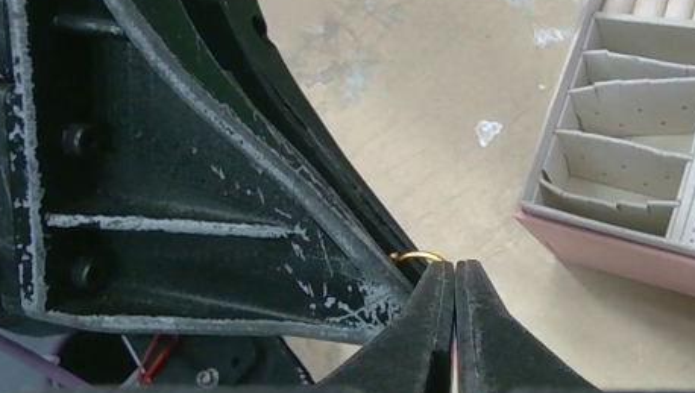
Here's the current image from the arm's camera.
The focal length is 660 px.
> Please tell me the depth of the surface at 659,93 as seen from the camera. I need it in millimeters.
272 millimetres.
> How far off is the surface at 386,240 from whoever took this picture? I need it in millimeters.
154 millimetres.
> How long would a straight line from the surface at 58,296 to the surface at 656,264 be? I need it in millimeters.
219 millimetres.
> From this vantage point, how far off is the surface at 656,264? I need it in millimeters.
261 millimetres.
> Distance of the surface at 58,296 from the lens? I need it in millimeters.
152 millimetres.
> Say the depth of the surface at 559,336. I need it in millimeters.
330 millimetres.
> What is the direct line distance between the surface at 248,132 and the surface at 386,240? I need it in millimeters.
39 millimetres.
> what is distance of the surface at 188,326 to the camera
I need it in millimeters.
154 millimetres.
